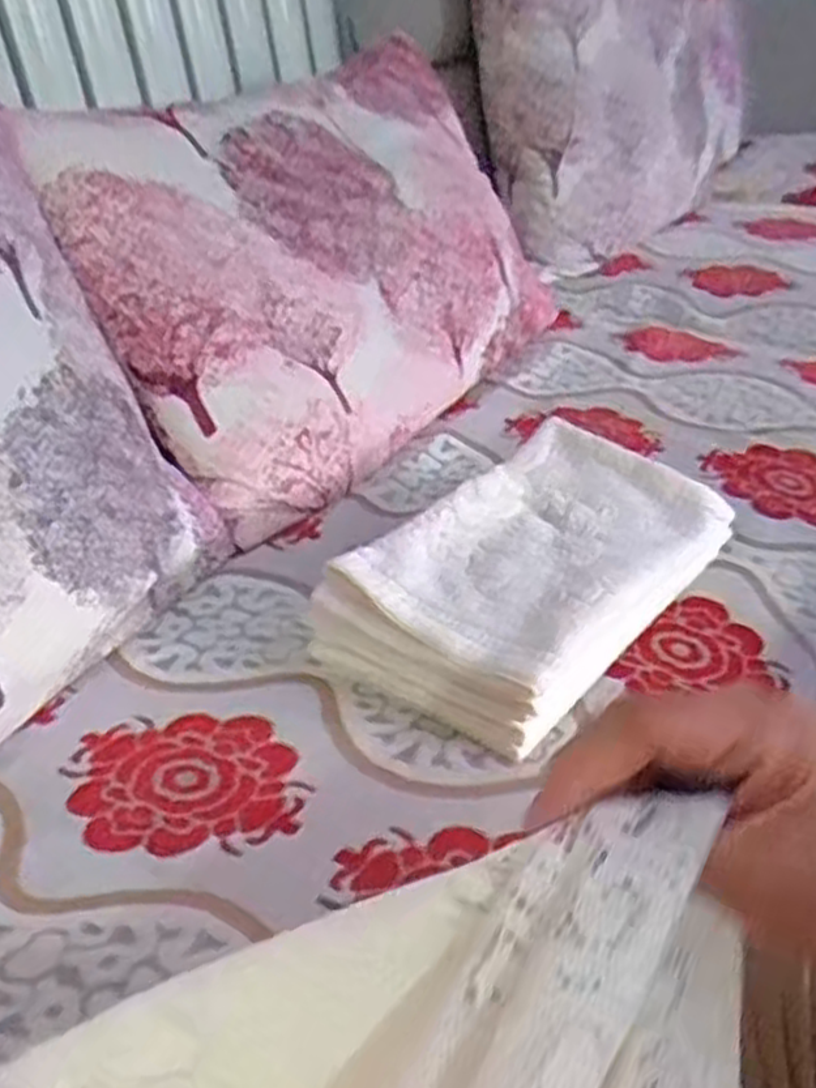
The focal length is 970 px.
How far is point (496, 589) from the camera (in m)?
0.716
